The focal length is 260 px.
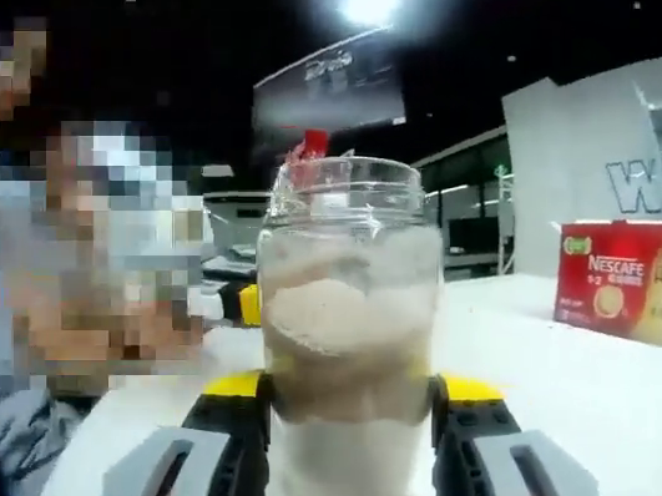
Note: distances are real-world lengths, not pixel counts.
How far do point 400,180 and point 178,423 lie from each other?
23.4cm

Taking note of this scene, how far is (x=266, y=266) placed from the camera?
0.088 meters

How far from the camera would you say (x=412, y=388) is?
0.265ft

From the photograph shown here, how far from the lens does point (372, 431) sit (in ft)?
0.249

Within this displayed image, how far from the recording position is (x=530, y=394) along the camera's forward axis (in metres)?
0.160

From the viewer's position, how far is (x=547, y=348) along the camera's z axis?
236 millimetres

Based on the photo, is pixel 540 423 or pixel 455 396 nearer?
pixel 455 396

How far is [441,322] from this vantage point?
41.3 centimetres

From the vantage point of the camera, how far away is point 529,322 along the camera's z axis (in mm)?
341

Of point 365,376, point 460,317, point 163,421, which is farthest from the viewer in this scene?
point 460,317

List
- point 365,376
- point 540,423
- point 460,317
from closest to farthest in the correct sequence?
1. point 365,376
2. point 540,423
3. point 460,317

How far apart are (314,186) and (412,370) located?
0.070 meters

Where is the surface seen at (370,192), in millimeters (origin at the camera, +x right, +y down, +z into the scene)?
(12, -17, 80)

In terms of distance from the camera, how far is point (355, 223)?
0.256ft

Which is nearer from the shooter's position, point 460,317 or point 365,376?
point 365,376

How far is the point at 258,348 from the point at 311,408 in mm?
282

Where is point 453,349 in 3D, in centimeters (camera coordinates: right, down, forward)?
(15.6, 13.2, 29.6)

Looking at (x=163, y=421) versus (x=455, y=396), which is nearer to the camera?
(x=455, y=396)

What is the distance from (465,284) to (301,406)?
786 millimetres

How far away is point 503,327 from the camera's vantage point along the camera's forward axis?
344 mm

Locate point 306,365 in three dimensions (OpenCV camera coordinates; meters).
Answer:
(-0.009, 0.038, 0.079)
